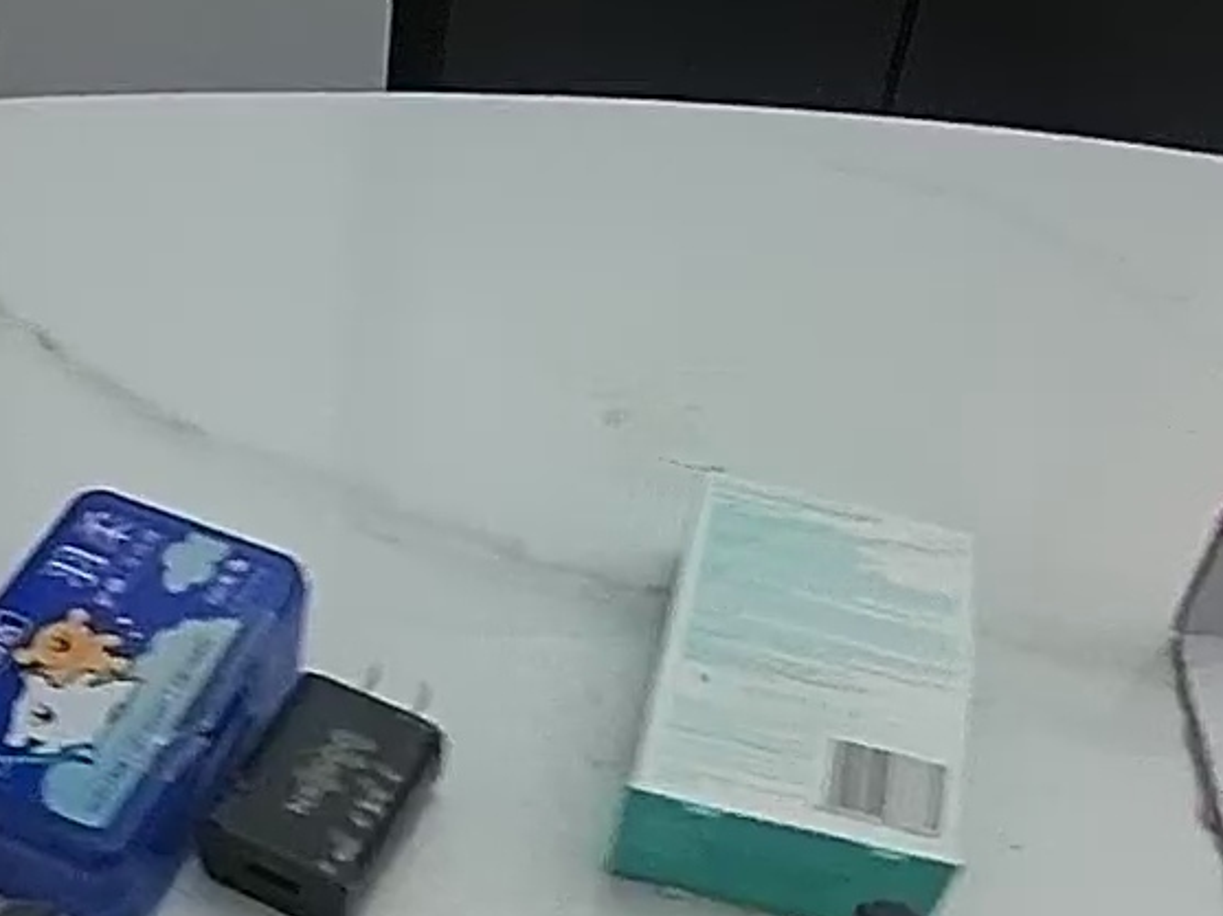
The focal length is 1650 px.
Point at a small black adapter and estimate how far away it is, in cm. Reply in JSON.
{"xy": [301, 829], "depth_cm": 32.0}
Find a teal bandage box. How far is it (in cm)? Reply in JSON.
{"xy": [800, 750], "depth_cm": 33.1}
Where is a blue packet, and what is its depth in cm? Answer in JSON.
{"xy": [55, 769], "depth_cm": 30.9}
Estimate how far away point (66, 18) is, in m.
1.264
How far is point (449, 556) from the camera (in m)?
0.403
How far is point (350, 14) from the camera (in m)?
1.297
